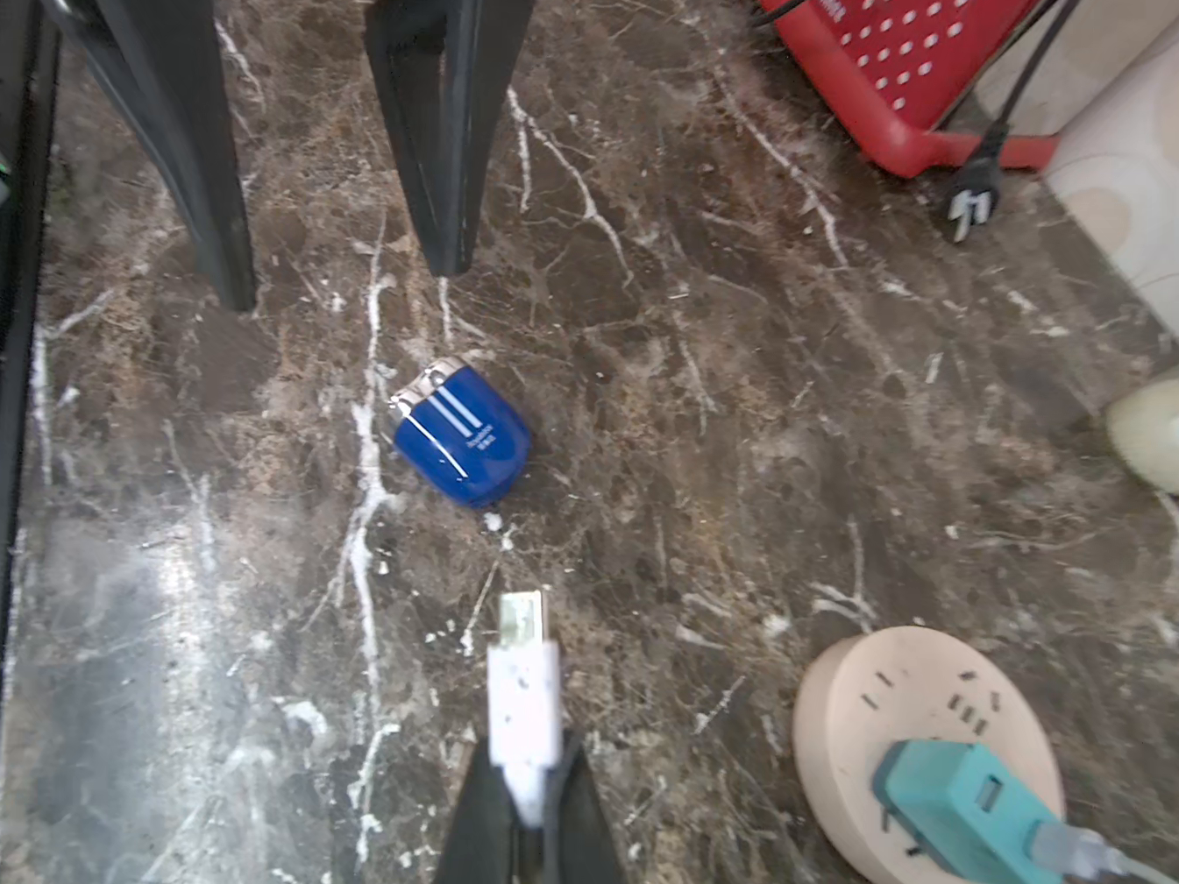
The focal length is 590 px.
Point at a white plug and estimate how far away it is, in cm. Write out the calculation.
Position in the image: (522, 699)
Endpoints: (488, 711), (561, 708)
Size in pixels = sqrt((561 - 488)**2 + (711 - 708)**2) = 73 px
Real size ~ 1.0 cm
Depth = focal length * real size / size in pixels = 590 * 1.0 / 73 = 8.1 cm
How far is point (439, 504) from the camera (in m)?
0.30
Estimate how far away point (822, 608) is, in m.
0.30
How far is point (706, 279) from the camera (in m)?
0.38
